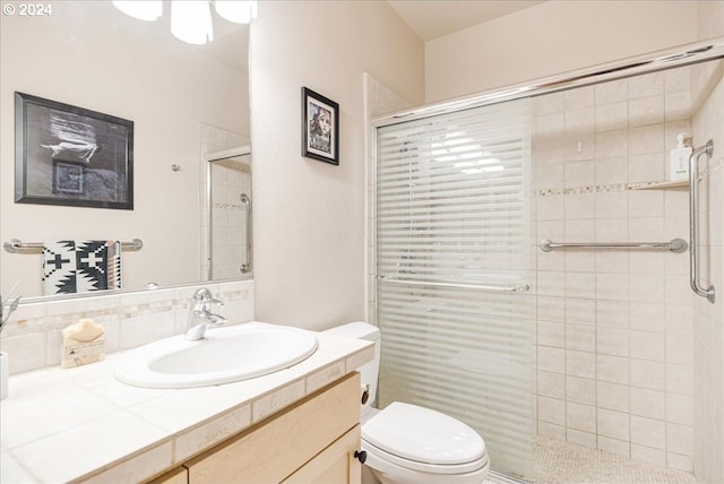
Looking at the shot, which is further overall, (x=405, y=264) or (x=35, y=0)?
(x=405, y=264)

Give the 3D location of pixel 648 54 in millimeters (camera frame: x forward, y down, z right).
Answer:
(1328, -692, 1059)

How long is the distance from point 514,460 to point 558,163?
167 cm

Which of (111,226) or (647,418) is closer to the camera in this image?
(111,226)

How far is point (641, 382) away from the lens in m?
1.98

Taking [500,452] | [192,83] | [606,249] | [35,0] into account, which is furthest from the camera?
[606,249]

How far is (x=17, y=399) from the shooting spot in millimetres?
659

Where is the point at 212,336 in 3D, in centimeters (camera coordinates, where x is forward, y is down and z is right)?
(106, 28, -44)

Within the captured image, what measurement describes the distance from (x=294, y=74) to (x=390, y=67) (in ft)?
3.19

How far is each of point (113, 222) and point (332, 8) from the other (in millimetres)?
1483

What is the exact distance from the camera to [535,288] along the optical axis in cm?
228

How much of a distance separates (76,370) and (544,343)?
231 cm

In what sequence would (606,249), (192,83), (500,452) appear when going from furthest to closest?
(606,249) > (500,452) > (192,83)

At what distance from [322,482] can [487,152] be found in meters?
1.48

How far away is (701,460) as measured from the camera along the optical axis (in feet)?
5.58

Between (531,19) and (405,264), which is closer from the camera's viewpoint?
(405,264)

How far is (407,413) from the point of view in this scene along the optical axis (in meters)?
1.50

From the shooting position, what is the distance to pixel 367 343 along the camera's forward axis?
103cm

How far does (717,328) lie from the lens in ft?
4.70

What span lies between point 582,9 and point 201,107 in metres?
2.32

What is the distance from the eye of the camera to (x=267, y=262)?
1421mm

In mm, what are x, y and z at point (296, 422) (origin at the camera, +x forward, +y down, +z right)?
(772, 387, -140)

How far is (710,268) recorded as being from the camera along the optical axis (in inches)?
60.1
